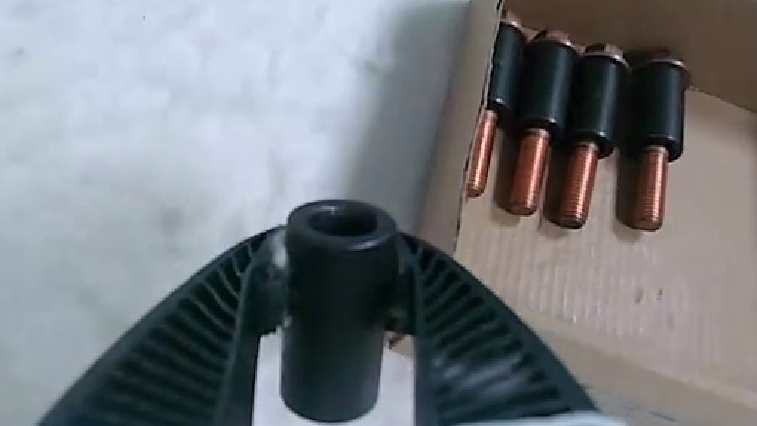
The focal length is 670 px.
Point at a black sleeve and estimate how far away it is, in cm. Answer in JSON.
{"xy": [337, 310], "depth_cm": 12.5}
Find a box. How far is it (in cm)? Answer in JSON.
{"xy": [653, 310], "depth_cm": 21.9}
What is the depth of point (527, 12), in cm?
26.1
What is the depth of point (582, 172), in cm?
23.0
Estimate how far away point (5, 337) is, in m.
0.173
